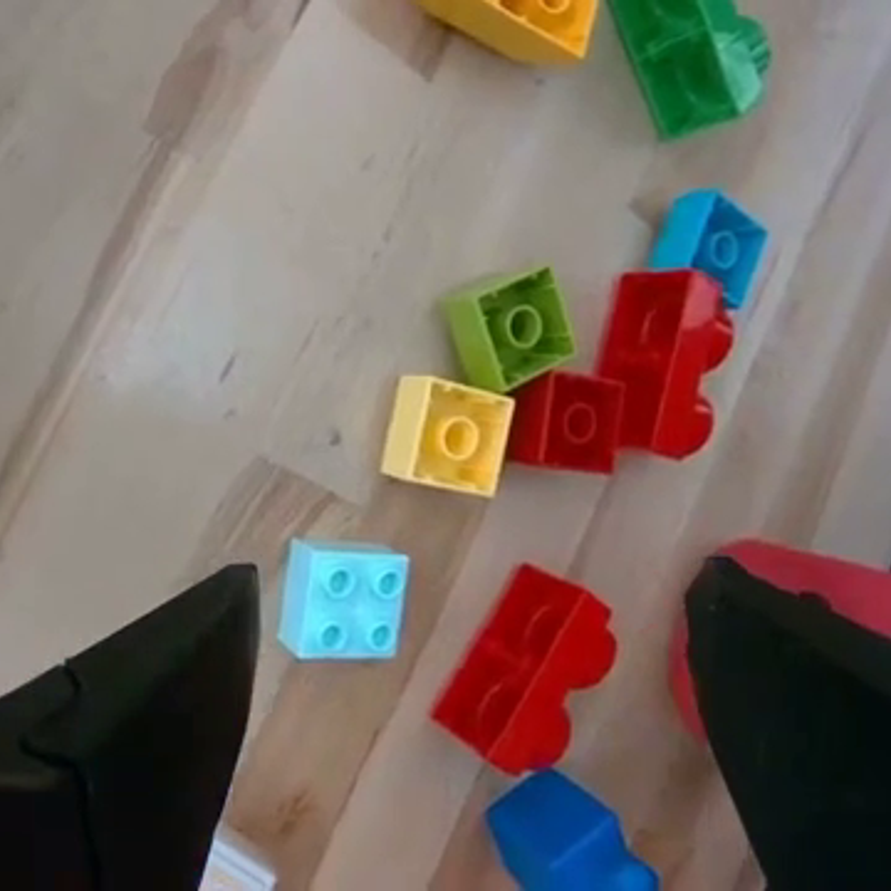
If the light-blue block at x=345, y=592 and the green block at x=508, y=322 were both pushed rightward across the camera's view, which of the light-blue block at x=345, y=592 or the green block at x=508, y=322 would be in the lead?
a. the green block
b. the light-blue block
a
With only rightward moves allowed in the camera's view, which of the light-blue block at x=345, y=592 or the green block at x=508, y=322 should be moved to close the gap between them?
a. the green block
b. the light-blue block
b
